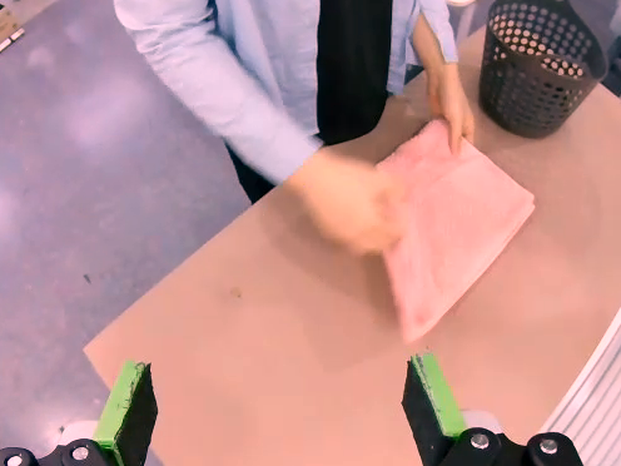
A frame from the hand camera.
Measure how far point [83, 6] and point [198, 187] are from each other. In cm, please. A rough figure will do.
182 cm
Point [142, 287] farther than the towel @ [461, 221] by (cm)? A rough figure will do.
93 cm
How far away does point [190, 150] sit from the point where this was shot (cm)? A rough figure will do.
191 cm
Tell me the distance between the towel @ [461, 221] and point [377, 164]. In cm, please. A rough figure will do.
18 cm
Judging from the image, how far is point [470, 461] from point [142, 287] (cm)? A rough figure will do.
171 cm
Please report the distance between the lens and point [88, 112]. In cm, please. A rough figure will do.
206 cm
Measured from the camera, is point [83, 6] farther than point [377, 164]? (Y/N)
Y
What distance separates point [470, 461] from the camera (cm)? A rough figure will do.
9 cm
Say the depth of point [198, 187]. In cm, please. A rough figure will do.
184 cm
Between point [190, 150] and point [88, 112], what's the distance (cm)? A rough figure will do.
67 cm
